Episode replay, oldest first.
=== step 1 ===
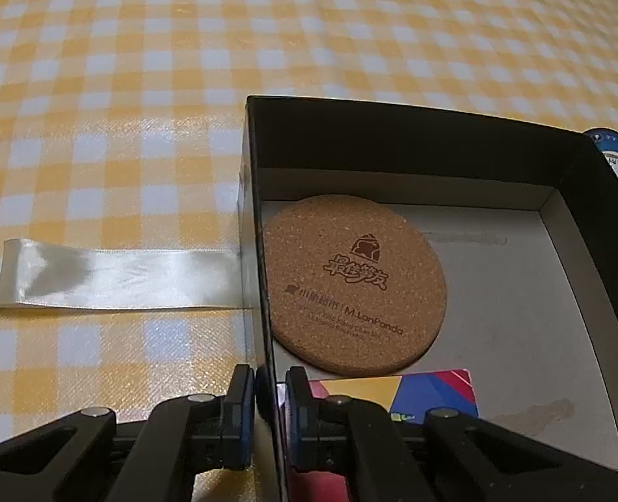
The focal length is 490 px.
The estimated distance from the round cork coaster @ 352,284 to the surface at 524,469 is 0.154 meters.
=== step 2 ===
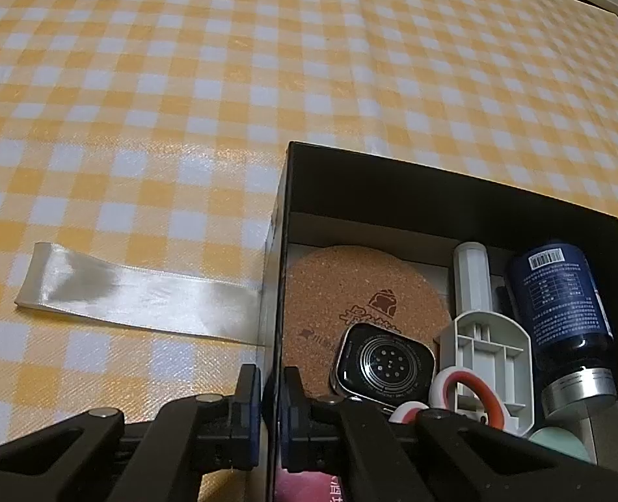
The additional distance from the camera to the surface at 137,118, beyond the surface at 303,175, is 0.061 meters.
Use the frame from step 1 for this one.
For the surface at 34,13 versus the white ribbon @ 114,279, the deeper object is the surface at 34,13.
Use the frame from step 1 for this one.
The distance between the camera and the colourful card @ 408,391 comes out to 0.187 meters.
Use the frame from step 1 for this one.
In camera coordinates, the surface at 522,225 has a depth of 0.279 meters.
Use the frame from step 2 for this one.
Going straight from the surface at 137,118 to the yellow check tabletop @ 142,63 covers 0.060 meters.
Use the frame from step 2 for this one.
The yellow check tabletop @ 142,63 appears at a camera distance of 0.318 meters.
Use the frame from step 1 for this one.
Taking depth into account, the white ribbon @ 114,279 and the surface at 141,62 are 0.165 meters apart.
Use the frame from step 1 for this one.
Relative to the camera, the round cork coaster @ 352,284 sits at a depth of 0.226 meters.
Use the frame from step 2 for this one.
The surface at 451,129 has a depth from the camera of 0.357 meters.
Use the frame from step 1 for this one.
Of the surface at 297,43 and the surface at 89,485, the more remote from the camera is the surface at 297,43.
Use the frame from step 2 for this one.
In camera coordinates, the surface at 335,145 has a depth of 0.316 meters.
